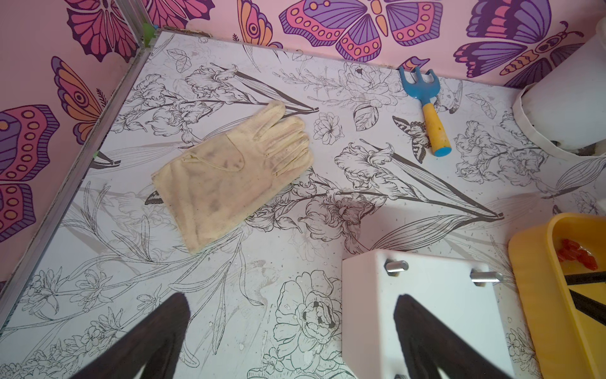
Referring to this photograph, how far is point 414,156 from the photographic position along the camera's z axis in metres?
0.368

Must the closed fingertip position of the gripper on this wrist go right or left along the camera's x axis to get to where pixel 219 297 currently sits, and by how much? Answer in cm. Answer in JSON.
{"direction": "left", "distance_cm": 9.2}

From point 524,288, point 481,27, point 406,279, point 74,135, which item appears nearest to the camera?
point 406,279

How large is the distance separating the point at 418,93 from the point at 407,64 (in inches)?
3.70

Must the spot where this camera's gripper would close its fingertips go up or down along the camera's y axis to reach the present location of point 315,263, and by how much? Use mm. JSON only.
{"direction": "down", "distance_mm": 48}

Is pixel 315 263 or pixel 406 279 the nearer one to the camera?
pixel 406 279

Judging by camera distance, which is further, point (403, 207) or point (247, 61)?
point (247, 61)

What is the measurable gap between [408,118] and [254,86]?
295mm

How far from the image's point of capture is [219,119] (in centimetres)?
36.5

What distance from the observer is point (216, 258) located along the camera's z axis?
28.3 cm

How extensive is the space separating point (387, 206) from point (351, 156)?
0.310 ft

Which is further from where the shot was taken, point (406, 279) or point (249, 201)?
point (249, 201)

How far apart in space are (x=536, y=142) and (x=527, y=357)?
34.2cm

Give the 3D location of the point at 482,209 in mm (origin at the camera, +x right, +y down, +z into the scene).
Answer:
(305, 36, 339)

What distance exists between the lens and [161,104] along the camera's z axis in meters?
0.367

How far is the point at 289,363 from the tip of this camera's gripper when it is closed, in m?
0.208

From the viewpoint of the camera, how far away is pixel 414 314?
0.081 metres

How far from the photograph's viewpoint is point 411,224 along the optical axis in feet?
1.052

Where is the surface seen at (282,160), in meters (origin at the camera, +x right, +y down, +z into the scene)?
(-0.017, -0.037, 0.333)

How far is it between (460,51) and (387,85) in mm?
166

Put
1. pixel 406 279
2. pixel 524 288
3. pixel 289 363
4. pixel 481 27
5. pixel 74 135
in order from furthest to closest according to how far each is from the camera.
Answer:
pixel 481 27 → pixel 74 135 → pixel 524 288 → pixel 289 363 → pixel 406 279

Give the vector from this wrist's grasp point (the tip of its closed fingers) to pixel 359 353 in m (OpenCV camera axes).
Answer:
(0.063, 0.099, 0.107)

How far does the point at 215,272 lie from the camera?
278 millimetres

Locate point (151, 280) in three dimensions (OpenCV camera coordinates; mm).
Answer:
(-179, 111, 268)

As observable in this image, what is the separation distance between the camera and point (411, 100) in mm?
417

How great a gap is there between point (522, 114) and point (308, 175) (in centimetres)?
42.9

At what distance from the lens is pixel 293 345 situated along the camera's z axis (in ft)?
0.831
